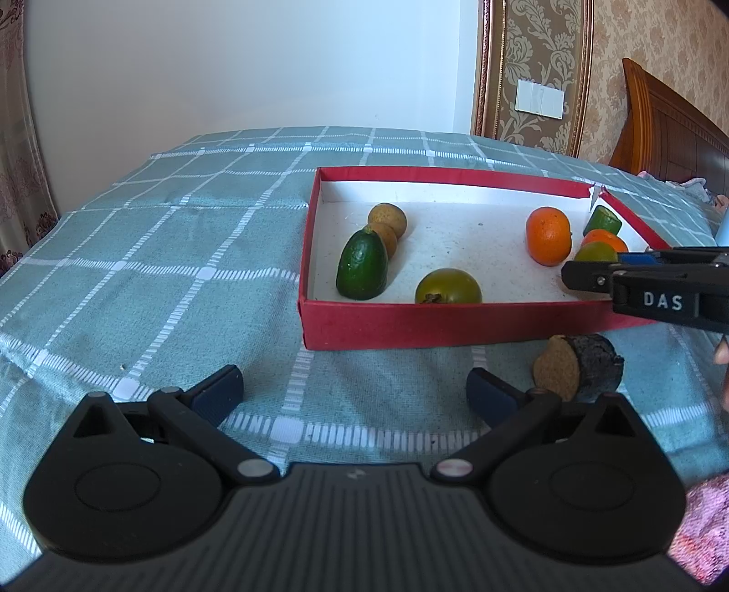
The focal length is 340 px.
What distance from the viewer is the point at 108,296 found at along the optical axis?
7.91 inches

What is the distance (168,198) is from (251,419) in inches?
11.88

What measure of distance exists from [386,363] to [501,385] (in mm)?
66

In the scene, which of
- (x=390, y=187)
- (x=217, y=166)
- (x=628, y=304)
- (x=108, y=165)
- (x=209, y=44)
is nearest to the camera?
(x=628, y=304)

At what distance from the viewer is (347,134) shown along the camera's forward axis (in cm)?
55.5

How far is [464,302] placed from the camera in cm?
16.0

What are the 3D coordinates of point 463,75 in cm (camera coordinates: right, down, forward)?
(28.3, -54.9, 72.4)

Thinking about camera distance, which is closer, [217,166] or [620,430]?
[620,430]

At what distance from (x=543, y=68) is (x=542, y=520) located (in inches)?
39.78

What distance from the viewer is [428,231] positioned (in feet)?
0.87

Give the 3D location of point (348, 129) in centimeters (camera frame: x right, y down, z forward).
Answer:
(-1.1, -29.5, 58.6)

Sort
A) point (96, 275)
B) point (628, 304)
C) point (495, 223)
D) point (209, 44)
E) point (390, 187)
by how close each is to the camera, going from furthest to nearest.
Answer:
point (209, 44), point (390, 187), point (495, 223), point (96, 275), point (628, 304)

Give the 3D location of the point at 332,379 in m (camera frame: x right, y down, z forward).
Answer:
(-0.011, 0.044, 0.157)

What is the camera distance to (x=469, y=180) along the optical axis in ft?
1.00

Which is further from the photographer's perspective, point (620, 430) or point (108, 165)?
point (108, 165)

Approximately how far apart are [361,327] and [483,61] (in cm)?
80.7

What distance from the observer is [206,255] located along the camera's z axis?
24.1 cm

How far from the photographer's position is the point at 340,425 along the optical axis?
137 mm

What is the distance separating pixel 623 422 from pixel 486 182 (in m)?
0.28

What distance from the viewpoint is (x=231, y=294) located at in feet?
0.68

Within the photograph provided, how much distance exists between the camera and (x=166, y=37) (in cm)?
56.4

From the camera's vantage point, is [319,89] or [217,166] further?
[319,89]

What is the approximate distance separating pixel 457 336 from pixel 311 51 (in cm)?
79.3
